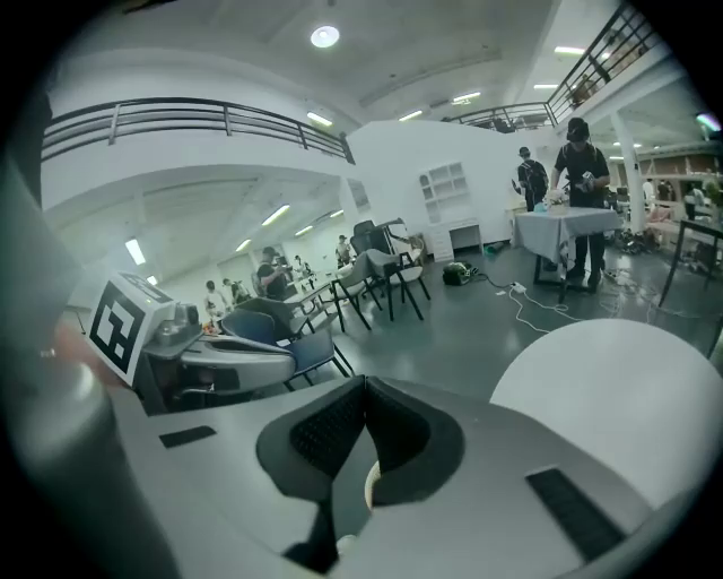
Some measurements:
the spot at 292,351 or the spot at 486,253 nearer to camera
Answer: the spot at 292,351
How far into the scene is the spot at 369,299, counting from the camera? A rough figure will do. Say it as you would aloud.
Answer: nine feet
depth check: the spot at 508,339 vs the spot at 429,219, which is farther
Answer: the spot at 429,219
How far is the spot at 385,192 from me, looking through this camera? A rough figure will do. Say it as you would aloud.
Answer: thirteen feet
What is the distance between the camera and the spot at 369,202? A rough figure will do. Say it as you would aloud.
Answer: fourteen feet
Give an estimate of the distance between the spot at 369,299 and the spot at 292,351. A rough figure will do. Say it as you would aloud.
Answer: six feet
